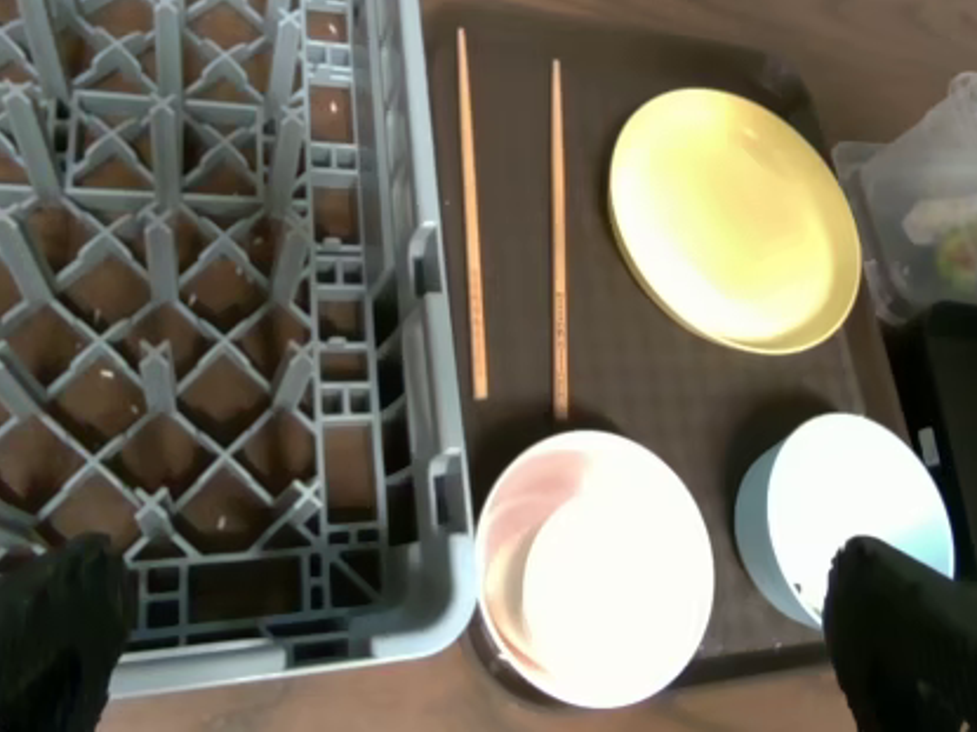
Left or right of the claw is the dark brown serving tray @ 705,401?
right

Report fingertip-to-yellow plate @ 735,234 range. Report lengths in cm. Spell it out.
forty-five centimetres

lateral delta fingertips to the white bowl @ 834,486
Report lengths in cm. Spell it out.
twenty-one centimetres right

By how much should the gripper move forward to bring its tips level with the white bowl @ 834,486? Report lengths in cm. Spell it out.
twenty-eight centimetres

